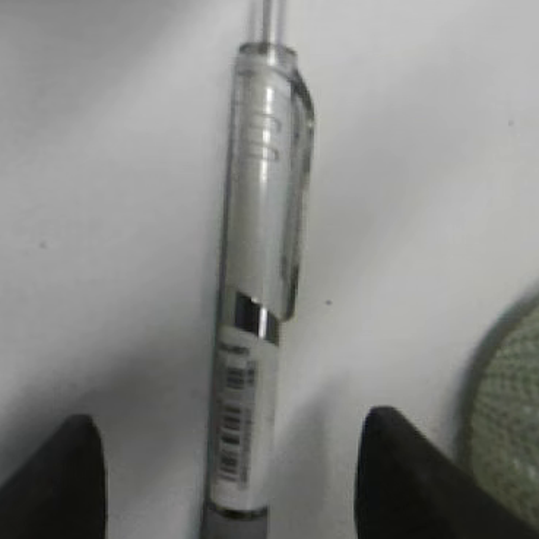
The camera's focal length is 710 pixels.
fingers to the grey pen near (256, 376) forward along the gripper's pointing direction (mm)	14
